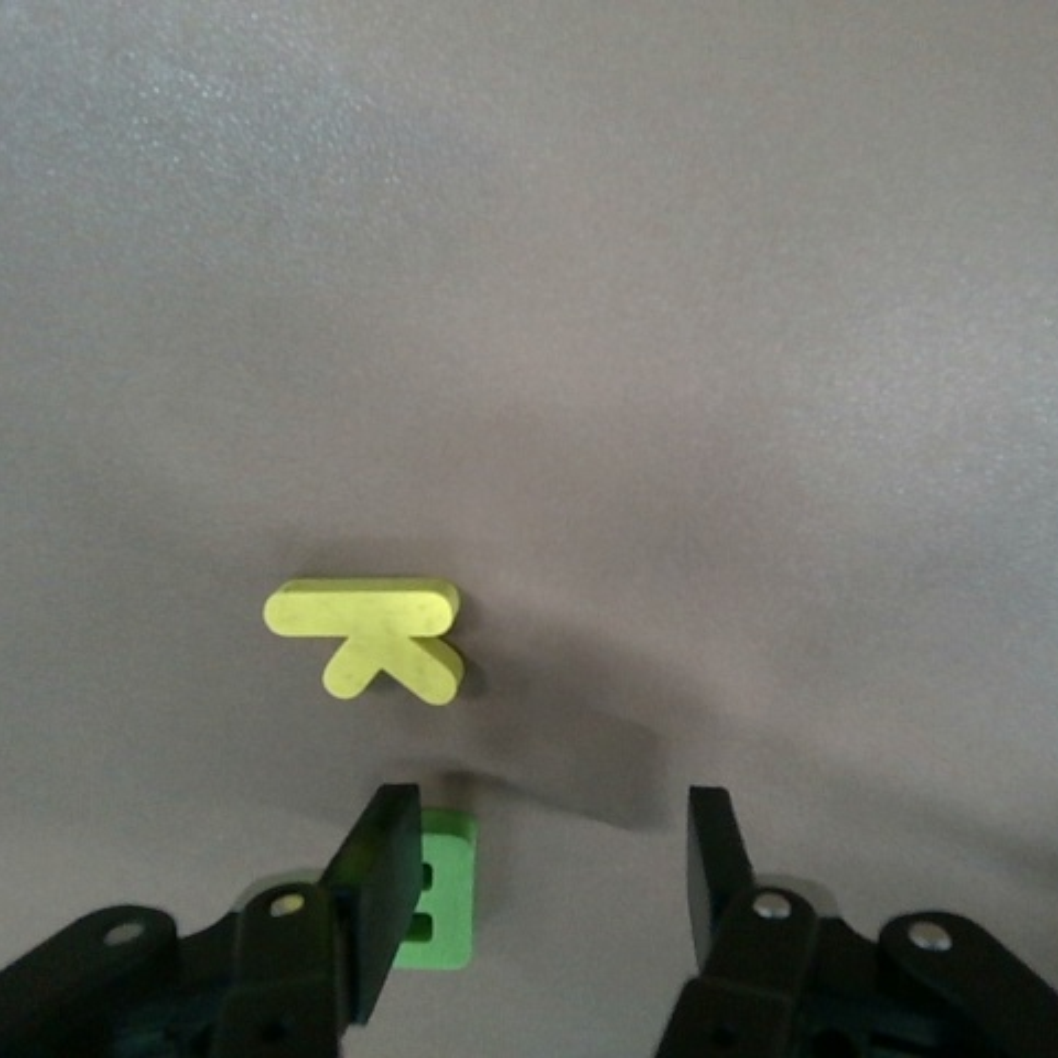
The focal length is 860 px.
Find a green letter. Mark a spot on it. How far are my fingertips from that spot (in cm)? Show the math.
Where the fingertips would meet: at (550, 861), depth ~ 16.4 cm
Green letter: at (435, 887), depth ~ 16.5 cm
Ahead = object depth - fingertip depth = 16.5 - 16.4 = 0.1 cm
Right of the fingertips ~ -2.2 cm
Down from the fingertips ~ 0.5 cm
Total distance = sqrt(ahead**2 + right**2 + down**2) = sqrt(0.1**2 + (-2.2)**2 + 0.5**2) = 2.3 cm
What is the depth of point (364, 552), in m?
0.16
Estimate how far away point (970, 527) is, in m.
0.16
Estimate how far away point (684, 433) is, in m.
0.15
